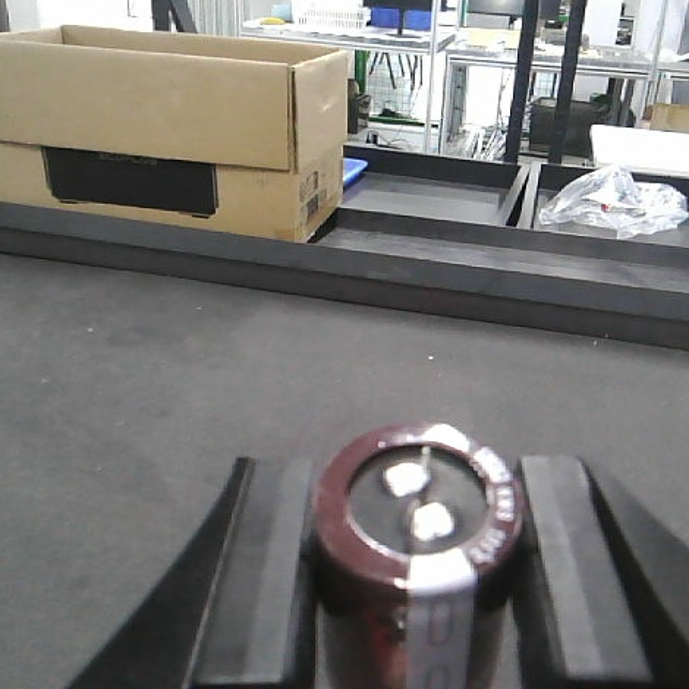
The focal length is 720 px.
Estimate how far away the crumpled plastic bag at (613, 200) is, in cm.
152.8
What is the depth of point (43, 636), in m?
0.47
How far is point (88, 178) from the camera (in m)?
0.99
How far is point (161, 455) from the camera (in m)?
0.65
